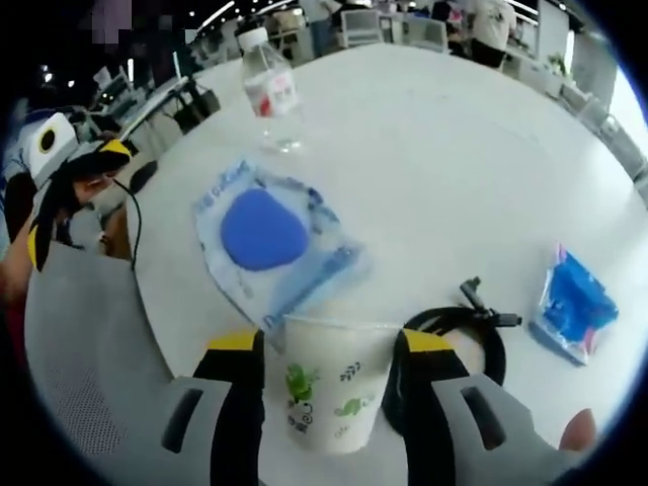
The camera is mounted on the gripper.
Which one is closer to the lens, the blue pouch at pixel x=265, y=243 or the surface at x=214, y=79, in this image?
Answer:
the blue pouch at pixel x=265, y=243
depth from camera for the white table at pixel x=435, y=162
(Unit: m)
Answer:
0.224 metres
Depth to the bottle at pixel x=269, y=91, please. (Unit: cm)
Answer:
19.4 centimetres
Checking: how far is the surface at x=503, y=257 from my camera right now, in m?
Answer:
0.153 metres
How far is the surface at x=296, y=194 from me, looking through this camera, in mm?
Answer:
229 millimetres
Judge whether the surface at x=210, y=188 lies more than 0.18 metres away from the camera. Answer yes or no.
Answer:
yes
